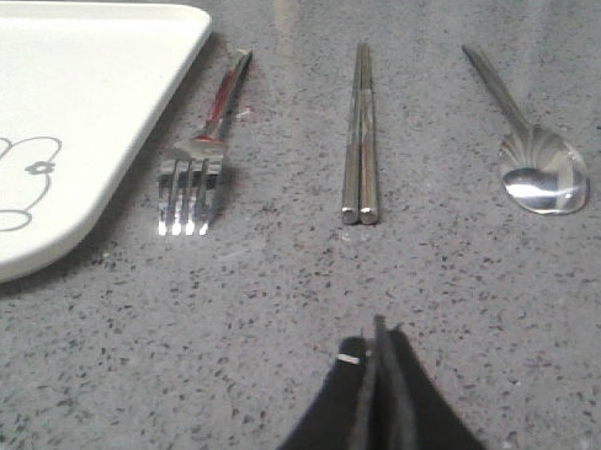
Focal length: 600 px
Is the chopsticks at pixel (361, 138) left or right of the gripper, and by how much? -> Left: 6 mm
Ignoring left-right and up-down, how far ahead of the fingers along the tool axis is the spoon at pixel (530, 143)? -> 178 mm
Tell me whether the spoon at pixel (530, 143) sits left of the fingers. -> No
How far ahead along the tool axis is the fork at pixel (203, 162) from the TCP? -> 137 mm
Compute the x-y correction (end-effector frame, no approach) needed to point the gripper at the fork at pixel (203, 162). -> Left: 69 mm, up: 5 mm
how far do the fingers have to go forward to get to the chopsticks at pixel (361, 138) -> 177 mm
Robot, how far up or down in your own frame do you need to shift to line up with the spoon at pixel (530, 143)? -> Up: 4 mm
